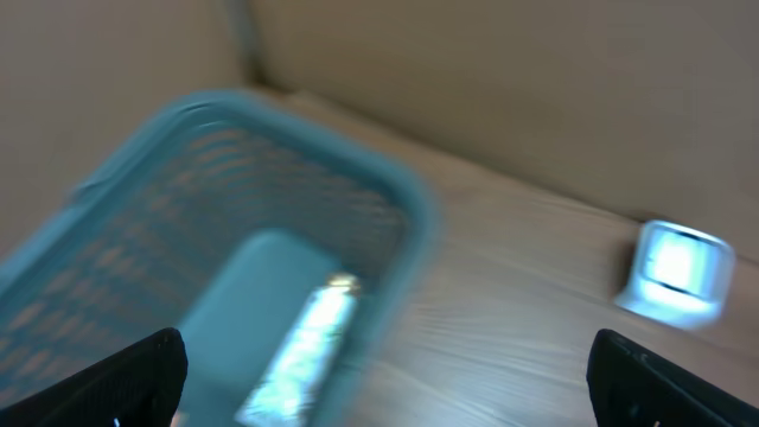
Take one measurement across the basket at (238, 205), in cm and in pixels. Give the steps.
Physical size ≈ 32.5 cm
Edges: (31, 239), (412, 279)
Size in pixels = √((412 - 31)² + (279 - 239)²) = 383 px
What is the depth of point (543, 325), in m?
0.572
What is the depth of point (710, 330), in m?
0.573
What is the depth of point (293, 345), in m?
0.494
